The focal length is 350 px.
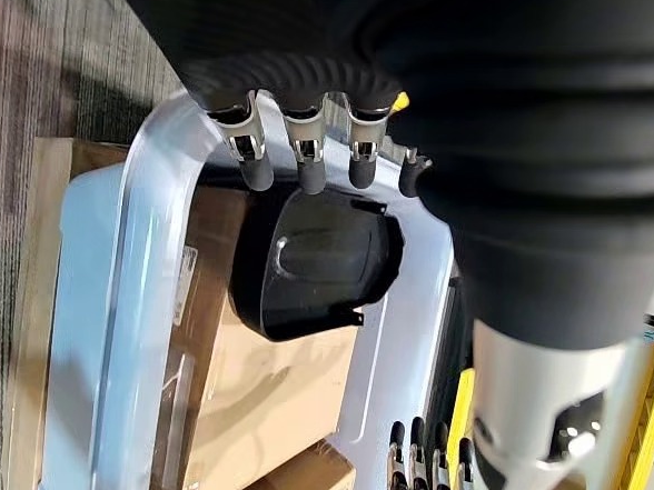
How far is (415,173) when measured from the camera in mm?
154

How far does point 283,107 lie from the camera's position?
0.429 feet

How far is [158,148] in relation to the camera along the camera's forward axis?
0.16 m

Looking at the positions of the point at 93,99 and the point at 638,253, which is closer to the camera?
the point at 638,253

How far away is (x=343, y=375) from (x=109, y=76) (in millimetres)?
562

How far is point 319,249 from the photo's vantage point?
0.36 meters

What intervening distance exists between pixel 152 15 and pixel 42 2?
598 millimetres

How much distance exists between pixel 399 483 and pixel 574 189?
0.989ft

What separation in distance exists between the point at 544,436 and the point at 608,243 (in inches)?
1.77

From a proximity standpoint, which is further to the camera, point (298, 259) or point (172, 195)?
point (298, 259)

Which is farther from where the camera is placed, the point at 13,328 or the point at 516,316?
the point at 13,328

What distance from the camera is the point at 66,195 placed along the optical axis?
0.37 meters

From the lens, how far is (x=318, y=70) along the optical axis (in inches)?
3.26

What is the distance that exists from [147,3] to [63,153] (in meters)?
0.41

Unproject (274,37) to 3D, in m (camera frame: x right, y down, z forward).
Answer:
(-0.010, -0.041, 0.072)

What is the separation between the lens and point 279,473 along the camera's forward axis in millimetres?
376

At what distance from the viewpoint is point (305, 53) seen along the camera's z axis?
0.08 metres

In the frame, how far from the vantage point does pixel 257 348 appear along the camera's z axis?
0.32m

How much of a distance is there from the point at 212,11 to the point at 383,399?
509 mm

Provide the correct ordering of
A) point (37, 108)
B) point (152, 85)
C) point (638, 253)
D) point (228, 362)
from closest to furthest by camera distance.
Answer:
point (638, 253), point (228, 362), point (37, 108), point (152, 85)

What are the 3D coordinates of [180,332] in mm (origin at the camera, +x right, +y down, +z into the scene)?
(-122, 73, 289)

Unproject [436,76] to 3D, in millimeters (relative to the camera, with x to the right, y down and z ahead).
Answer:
(17, -26, 56)

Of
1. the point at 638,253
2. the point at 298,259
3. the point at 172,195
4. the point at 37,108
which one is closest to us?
the point at 638,253
